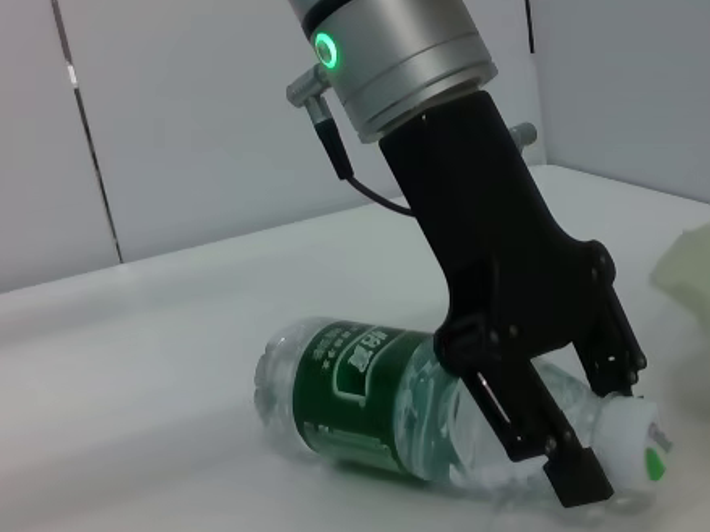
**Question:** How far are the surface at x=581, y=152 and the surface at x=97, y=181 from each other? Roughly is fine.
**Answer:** 412 mm

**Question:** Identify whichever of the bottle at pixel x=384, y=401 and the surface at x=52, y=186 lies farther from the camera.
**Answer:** the surface at x=52, y=186

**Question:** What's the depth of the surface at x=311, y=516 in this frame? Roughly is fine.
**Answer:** 401 mm

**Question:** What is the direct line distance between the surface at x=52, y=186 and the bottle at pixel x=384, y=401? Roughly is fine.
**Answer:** 487 mm

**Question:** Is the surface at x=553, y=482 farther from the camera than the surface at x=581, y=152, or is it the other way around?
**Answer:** the surface at x=581, y=152

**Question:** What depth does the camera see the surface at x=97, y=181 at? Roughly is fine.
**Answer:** 800 mm

